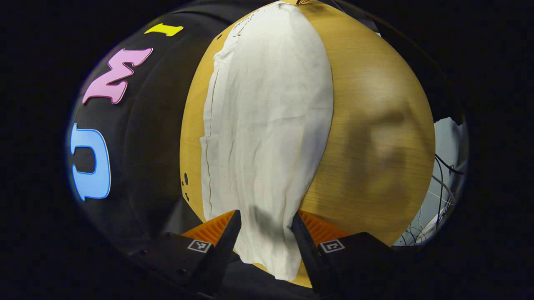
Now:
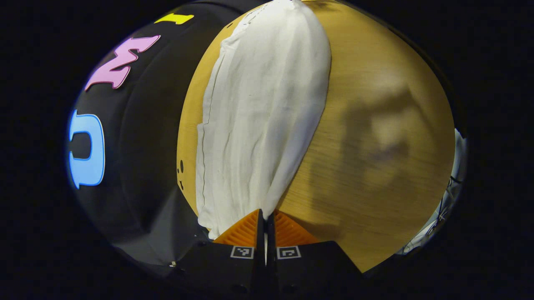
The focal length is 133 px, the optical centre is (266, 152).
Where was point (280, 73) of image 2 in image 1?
[270, 88]
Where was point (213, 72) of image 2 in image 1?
[210, 87]
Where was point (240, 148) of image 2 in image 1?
[242, 156]
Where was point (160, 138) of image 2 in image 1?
[163, 153]
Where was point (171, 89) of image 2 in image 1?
[170, 104]
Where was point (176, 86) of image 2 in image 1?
[174, 101]
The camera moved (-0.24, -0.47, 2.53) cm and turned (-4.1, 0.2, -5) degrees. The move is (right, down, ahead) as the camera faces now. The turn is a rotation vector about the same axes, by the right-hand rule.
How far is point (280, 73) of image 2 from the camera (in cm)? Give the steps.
Match in image 1: (270, 88)
Lens distortion: too large to triangulate
Depth ≈ 12.8 cm
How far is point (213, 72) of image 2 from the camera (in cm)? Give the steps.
Match in image 1: (210, 87)
Lens distortion: too large to triangulate
Depth ≈ 27.0 cm
